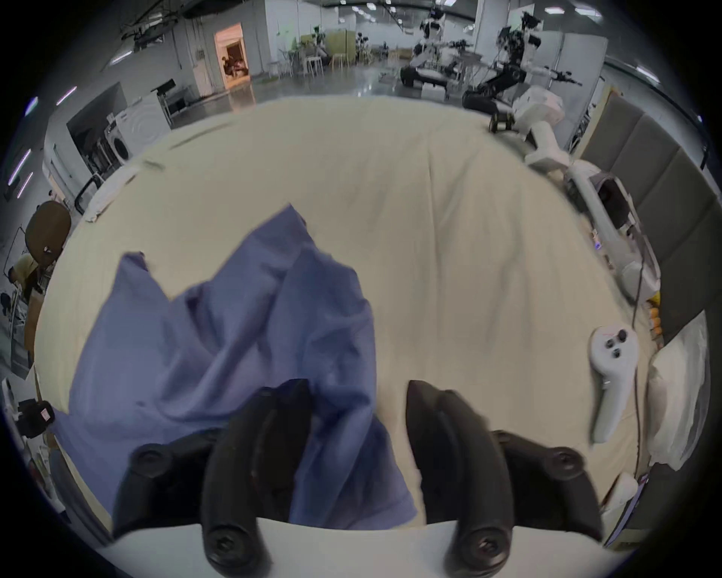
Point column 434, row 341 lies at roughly 143mm from the camera.
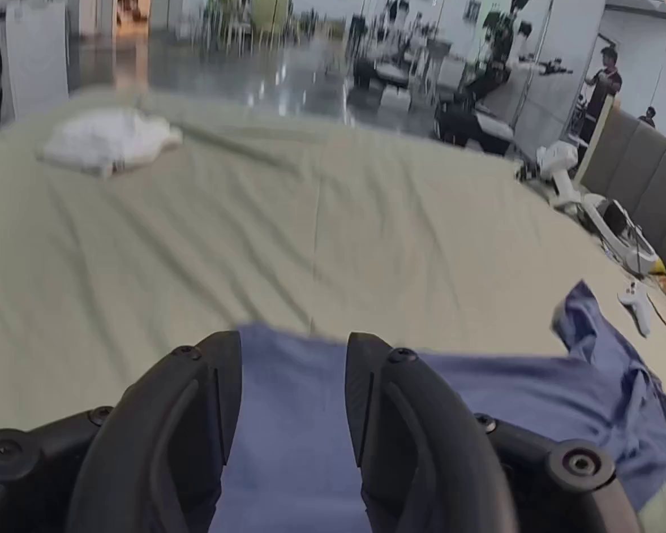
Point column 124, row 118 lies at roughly 551mm from the camera.
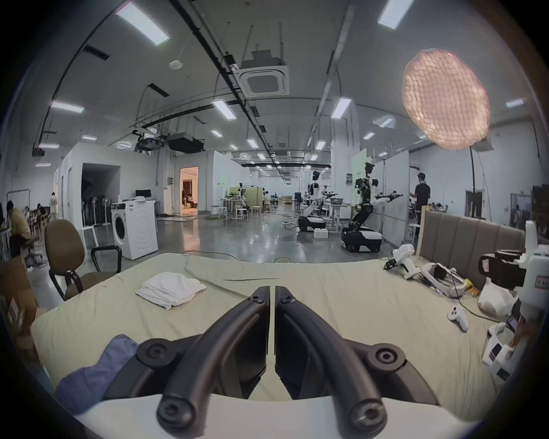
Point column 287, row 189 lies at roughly 7059mm from the camera.
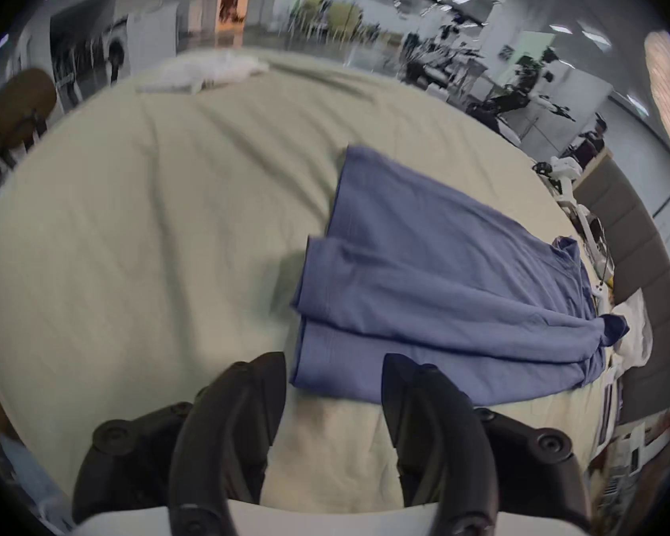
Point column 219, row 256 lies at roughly 141mm from the camera.
